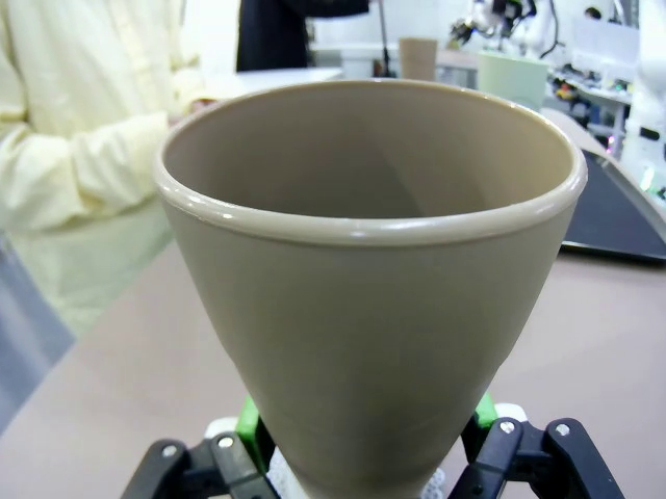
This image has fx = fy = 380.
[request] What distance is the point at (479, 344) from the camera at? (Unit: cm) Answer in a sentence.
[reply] The image puts the point at (479, 344) at a depth of 6.1 cm.
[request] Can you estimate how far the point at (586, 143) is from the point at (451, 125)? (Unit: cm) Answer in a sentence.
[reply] Going straight from the point at (451, 125) to the point at (586, 143) covers 71.6 cm.
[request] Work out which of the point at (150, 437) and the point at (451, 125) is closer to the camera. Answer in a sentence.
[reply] Between the point at (150, 437) and the point at (451, 125), the one more in the foreground is the point at (451, 125).
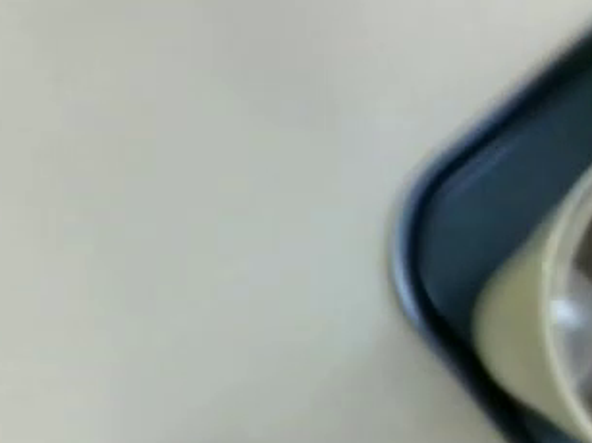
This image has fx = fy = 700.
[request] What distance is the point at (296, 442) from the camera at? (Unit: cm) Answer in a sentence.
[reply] The image puts the point at (296, 442) at a depth of 30.2 cm.
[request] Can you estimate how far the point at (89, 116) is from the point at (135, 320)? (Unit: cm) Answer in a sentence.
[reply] Going straight from the point at (135, 320) to the point at (89, 116) covers 10.2 cm.
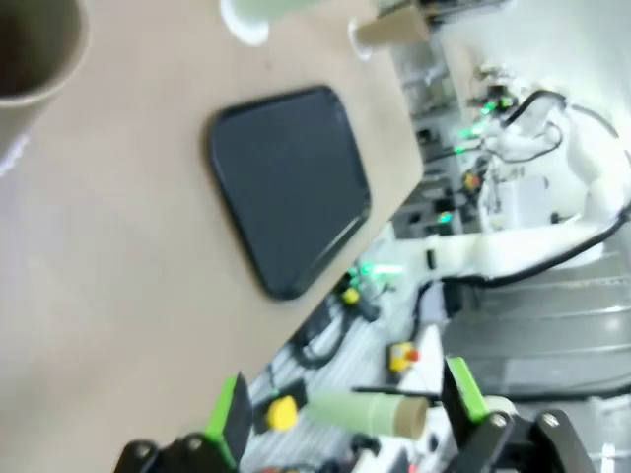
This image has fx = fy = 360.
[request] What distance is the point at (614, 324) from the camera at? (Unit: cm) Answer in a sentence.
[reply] The image puts the point at (614, 324) at a depth of 288.7 cm.
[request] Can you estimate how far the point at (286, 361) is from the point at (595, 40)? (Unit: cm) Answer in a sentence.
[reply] Going straight from the point at (595, 40) to the point at (286, 361) covers 487.0 cm.
